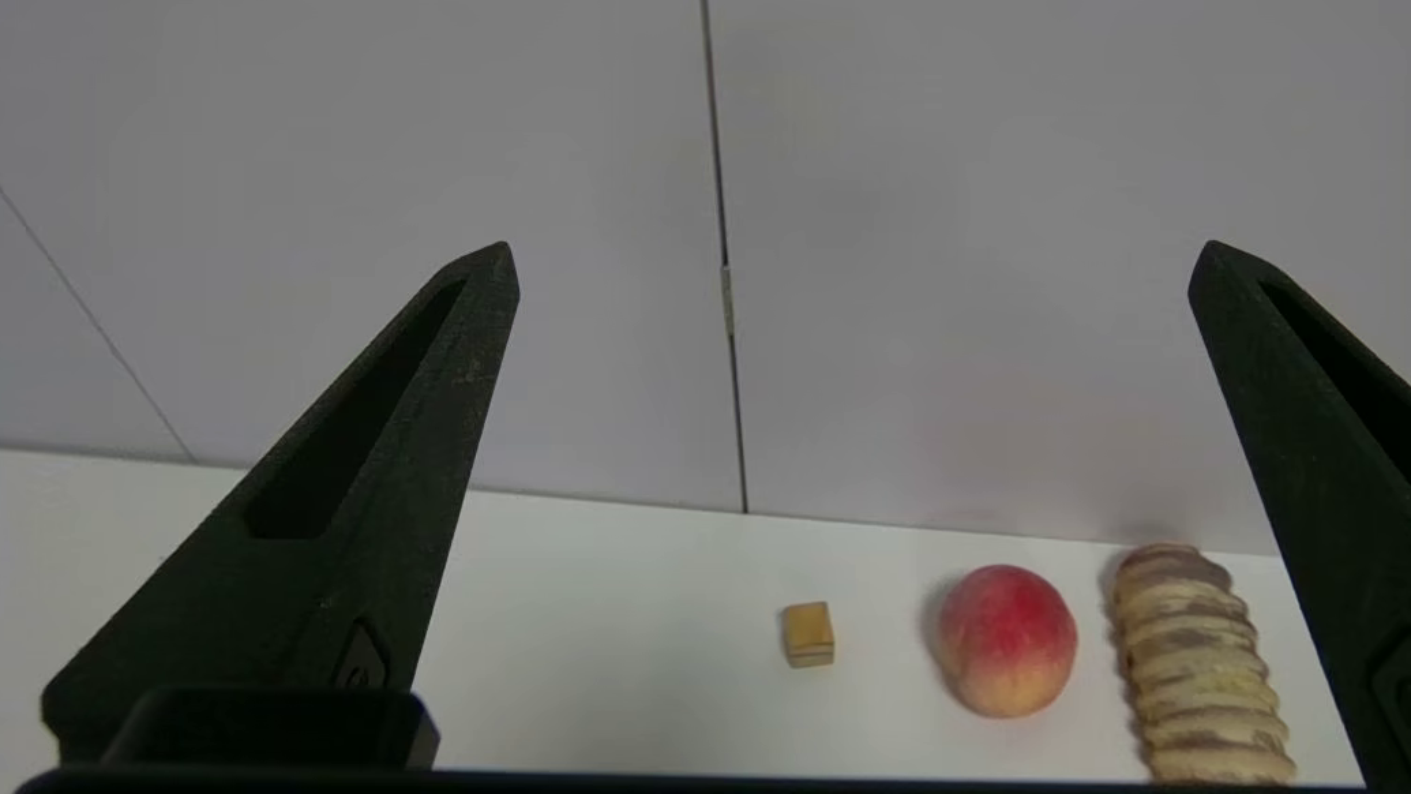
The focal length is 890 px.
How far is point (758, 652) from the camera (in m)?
0.52
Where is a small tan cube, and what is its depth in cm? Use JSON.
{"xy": [806, 632], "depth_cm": 50.0}
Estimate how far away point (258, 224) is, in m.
0.47
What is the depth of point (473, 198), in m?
0.44
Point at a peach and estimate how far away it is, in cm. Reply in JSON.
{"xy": [1006, 625], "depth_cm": 45.4}
